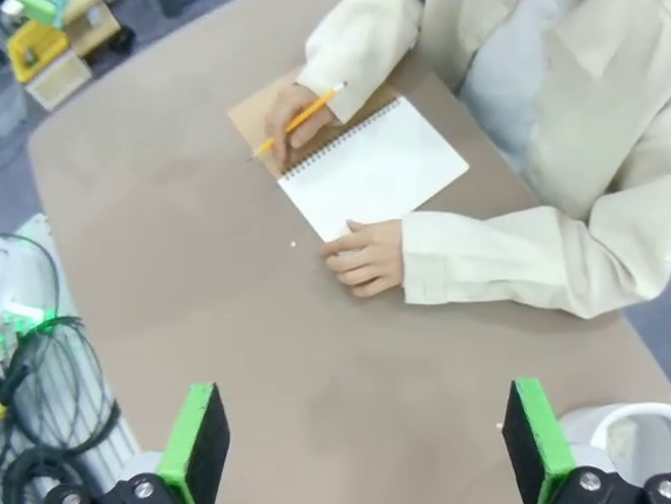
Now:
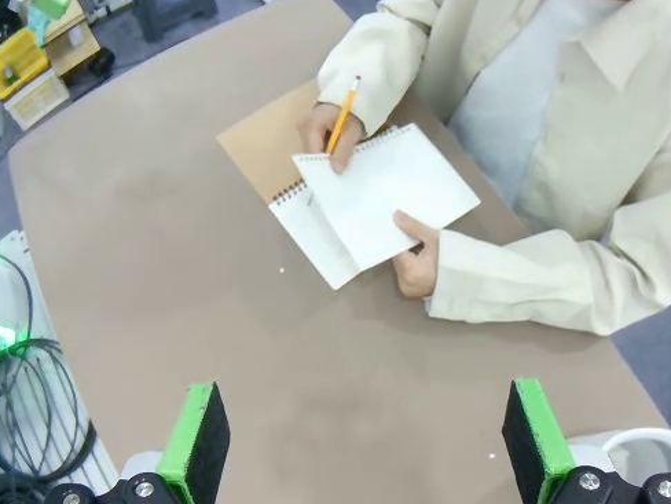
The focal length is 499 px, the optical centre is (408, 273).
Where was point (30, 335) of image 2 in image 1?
[58, 313]
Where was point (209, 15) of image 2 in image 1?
out of view
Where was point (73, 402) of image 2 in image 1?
[99, 376]
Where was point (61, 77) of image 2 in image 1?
[82, 57]
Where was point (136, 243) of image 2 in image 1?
[153, 222]
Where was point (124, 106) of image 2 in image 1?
[138, 89]
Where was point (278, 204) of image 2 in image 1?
[287, 179]
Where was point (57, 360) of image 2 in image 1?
[83, 336]
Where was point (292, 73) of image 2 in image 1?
[301, 48]
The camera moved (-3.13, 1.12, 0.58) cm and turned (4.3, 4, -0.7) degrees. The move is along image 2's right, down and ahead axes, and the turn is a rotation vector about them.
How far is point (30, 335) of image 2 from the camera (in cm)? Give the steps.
Same point in image 1: (58, 313)
Lens distortion: too large to triangulate
Estimated depth ≈ 63.2 cm
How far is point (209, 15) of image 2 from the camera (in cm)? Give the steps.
Same point in image 1: out of view, so can't triangulate
Estimated depth ≈ 179.7 cm
